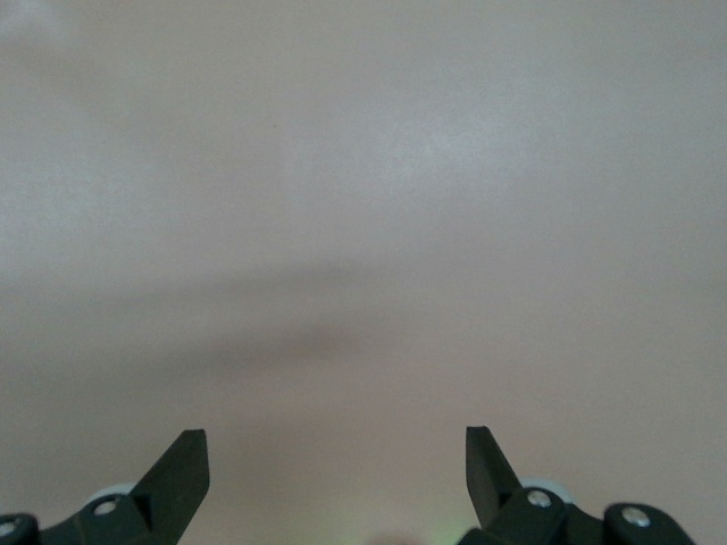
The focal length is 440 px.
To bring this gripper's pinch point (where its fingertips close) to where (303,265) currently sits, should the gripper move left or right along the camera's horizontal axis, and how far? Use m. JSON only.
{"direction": "left", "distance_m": 0.079}

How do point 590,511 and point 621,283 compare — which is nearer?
point 621,283

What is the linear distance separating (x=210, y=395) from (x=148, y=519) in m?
0.591

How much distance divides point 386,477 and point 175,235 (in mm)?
486

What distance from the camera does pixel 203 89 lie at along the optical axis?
58.9 centimetres

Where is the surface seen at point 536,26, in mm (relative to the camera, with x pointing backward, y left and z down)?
(-568, -222, -323)

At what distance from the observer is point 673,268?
0.615 metres

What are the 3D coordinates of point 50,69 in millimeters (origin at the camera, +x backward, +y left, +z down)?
(-591, 428, -277)

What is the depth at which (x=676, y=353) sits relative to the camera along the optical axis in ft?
2.094

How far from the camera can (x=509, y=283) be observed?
62.8 centimetres

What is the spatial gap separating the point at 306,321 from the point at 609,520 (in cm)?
56.6

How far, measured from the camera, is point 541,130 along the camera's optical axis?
1.931 ft

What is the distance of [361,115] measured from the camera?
59.3 cm

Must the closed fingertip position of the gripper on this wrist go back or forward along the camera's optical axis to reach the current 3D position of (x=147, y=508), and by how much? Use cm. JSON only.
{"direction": "back", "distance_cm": 4.7}

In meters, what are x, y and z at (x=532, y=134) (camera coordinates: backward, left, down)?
(-0.590, -0.224, -0.189)

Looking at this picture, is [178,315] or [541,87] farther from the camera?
[178,315]

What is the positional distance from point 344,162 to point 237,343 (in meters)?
0.306

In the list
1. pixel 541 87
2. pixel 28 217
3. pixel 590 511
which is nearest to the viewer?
pixel 541 87

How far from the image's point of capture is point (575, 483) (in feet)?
2.236

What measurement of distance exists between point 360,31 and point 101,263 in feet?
1.608

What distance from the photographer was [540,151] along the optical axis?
594mm

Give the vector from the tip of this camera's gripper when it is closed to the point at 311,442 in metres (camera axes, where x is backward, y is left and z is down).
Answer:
(-0.513, 0.073, 0.200)

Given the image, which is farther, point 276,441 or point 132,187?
point 276,441

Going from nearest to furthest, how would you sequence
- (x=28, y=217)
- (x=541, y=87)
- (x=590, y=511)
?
(x=541, y=87) → (x=28, y=217) → (x=590, y=511)

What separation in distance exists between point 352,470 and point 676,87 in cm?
70.9

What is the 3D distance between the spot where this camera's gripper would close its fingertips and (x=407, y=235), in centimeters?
47.4

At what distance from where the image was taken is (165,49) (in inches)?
22.89
